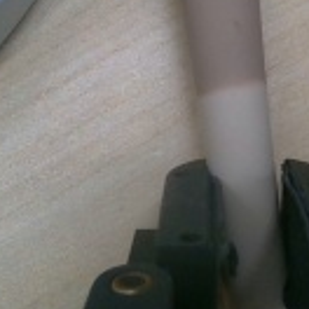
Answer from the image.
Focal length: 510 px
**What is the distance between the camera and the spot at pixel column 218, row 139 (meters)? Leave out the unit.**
0.089

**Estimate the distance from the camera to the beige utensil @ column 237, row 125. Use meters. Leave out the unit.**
0.087

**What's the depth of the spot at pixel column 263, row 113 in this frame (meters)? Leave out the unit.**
0.088

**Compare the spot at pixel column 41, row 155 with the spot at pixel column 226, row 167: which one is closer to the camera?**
spot at pixel column 226, row 167

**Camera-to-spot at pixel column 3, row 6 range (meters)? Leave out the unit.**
0.106

